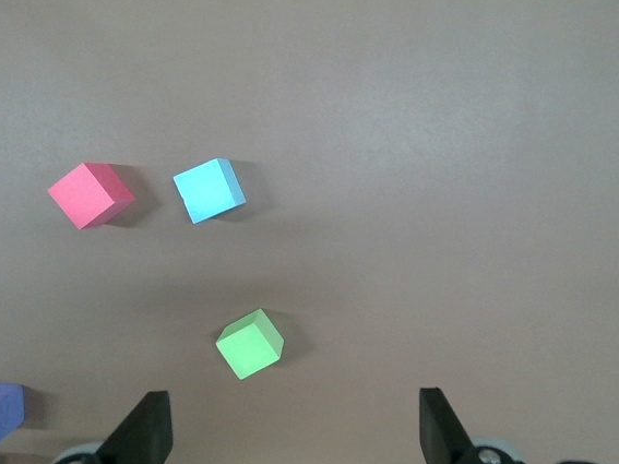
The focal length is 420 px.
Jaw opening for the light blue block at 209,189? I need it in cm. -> 6.8
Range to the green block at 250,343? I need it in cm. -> 53.2
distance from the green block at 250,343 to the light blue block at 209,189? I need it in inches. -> 7.8
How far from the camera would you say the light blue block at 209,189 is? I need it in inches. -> 19.7
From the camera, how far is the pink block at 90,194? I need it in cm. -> 50.3
